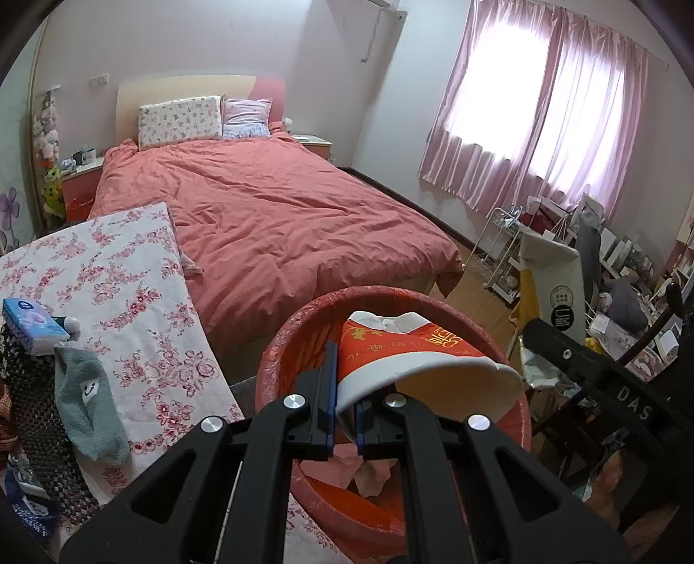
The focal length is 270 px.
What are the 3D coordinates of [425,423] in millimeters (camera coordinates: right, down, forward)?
(22, 39, 66)

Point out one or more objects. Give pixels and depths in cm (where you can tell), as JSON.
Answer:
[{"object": "red trash bin", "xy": [278, 369], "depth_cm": 20.8}, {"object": "red duvet", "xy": [269, 208], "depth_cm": 97.3}, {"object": "grey sock", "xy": [87, 399]}, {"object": "blue tissue pack", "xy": [31, 321]}]

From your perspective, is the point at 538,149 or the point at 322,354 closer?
the point at 322,354

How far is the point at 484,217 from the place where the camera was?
212.4 cm

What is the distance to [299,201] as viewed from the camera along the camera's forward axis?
1079 mm

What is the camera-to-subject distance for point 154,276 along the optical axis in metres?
0.234

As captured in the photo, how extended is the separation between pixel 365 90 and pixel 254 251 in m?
2.845

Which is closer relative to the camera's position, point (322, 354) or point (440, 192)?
point (322, 354)

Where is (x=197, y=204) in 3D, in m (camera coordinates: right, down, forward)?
(-0.573, -0.307, 0.888)

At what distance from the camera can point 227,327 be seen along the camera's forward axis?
0.566 m

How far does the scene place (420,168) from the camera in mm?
2422

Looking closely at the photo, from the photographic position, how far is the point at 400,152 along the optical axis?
2609mm

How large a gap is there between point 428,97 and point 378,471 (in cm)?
292.4

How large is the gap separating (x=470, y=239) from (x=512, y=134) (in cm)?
107.2

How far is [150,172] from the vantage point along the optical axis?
105.2 centimetres

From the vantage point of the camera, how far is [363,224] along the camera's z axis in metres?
0.992

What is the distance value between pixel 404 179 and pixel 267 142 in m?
1.527

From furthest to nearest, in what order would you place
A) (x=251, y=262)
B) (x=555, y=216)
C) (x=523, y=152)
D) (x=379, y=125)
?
(x=379, y=125) > (x=523, y=152) > (x=555, y=216) > (x=251, y=262)
